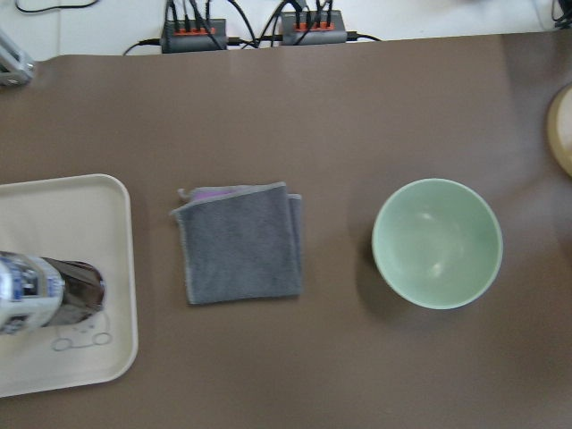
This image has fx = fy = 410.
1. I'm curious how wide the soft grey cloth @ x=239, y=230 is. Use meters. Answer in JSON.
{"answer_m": 0.133}
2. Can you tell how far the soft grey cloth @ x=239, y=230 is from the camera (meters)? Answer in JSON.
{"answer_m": 0.464}
